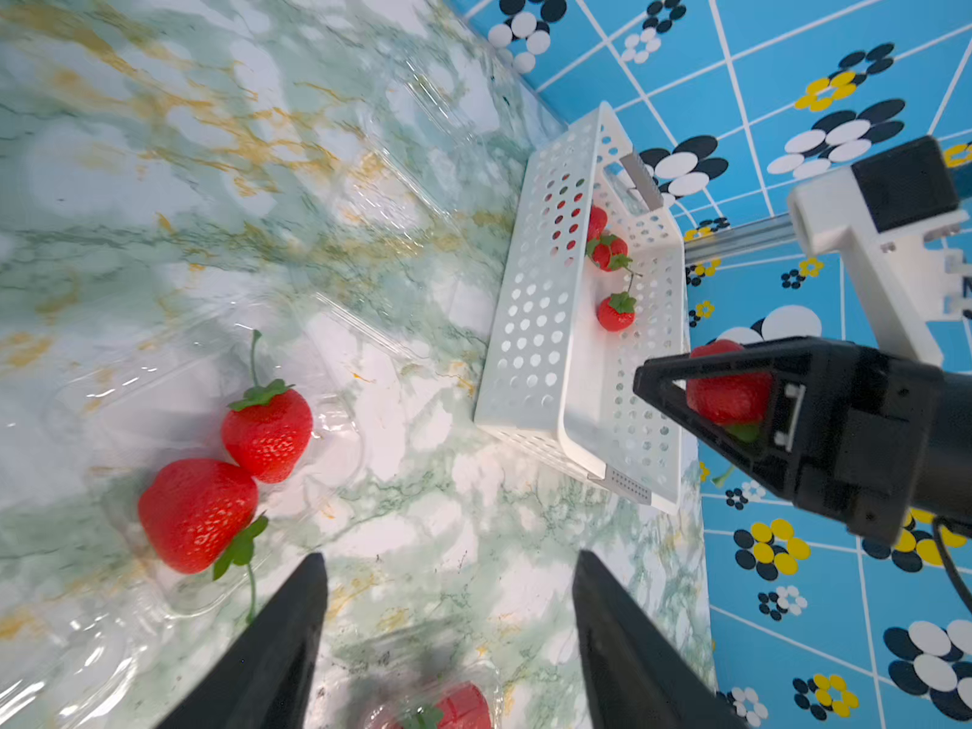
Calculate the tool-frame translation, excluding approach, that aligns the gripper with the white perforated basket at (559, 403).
In the gripper's frame, pointing the fingers straight at the white perforated basket at (559, 403) calls for a shift of 7.3 centimeters to the right and 5.9 centimeters down.
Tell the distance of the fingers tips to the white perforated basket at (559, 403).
The fingertips are 17.7 centimeters from the white perforated basket.
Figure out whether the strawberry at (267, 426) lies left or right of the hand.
Left, that's it.
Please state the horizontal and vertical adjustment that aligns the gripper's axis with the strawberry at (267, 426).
To line the gripper up with the strawberry at (267, 426) in its own frame, it should move 7.8 centimeters to the left and 2.5 centimeters down.
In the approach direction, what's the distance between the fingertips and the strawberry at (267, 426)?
It's 8.4 centimeters.
